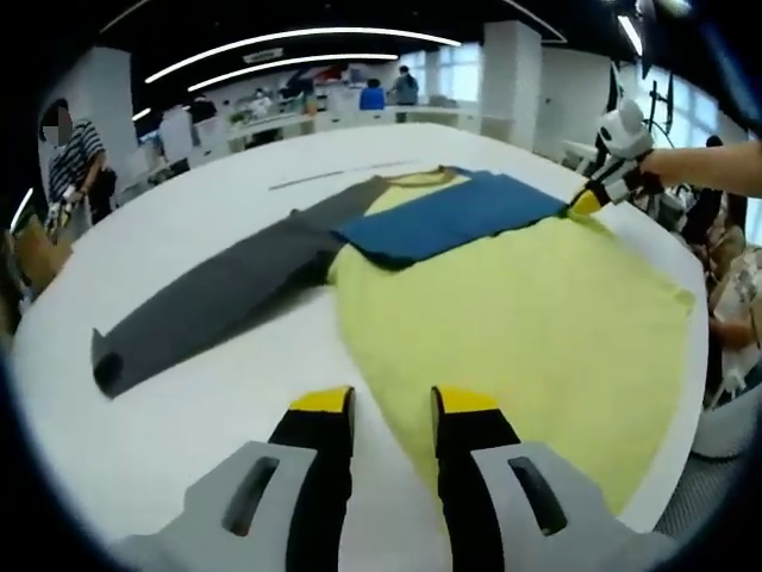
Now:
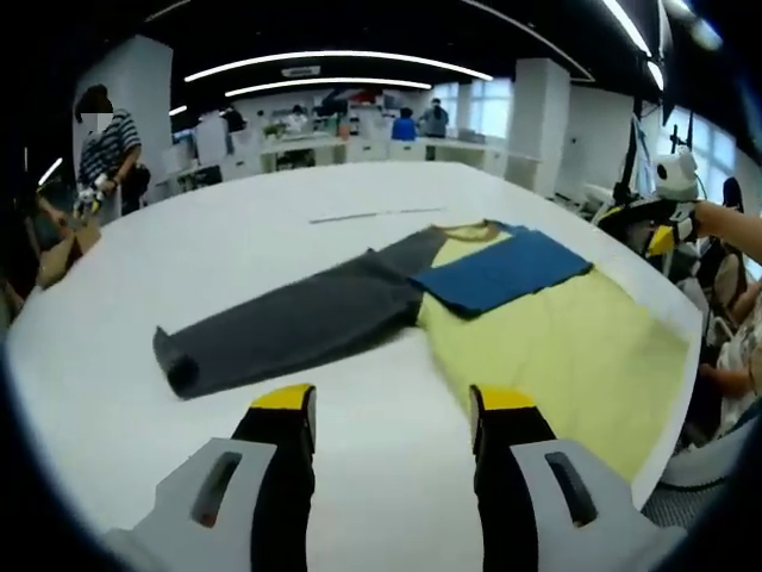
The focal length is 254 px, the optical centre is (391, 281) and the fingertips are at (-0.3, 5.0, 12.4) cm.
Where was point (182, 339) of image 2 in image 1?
[113, 337]
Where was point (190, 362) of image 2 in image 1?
[116, 360]
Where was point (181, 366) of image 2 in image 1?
[105, 365]
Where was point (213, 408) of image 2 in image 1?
[138, 406]
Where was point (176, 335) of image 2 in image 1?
[109, 334]
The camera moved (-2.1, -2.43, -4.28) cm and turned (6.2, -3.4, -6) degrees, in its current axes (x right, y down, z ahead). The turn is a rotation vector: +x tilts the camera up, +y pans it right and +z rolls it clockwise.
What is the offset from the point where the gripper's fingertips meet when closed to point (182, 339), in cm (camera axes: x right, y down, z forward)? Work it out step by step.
Match in image 1: (113, 337)
Lens distortion: too large to triangulate
Estimated depth ≈ 19.8 cm
Right of the camera ≈ -22.5 cm
Down from the camera ≈ 6.1 cm
From the fingertips = (right, down, depth) - fingertips = (-22.5, 6.1, 19.8) - (-0.3, 5.0, 12.4) = (-22.2, 1.1, 7.4) cm
Between the fingers? no
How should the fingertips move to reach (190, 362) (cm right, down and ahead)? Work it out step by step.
Match in image 1: (116, 360)
Lens distortion: too large to triangulate
Estimated depth ≈ 17.5 cm
Right of the camera ≈ -19.2 cm
Down from the camera ≈ 7.7 cm
From the fingertips = (right, down, depth) - fingertips = (-19.2, 7.7, 17.5) - (-0.3, 5.0, 12.4) = (-18.9, 2.7, 5.1) cm
Between the fingers? no
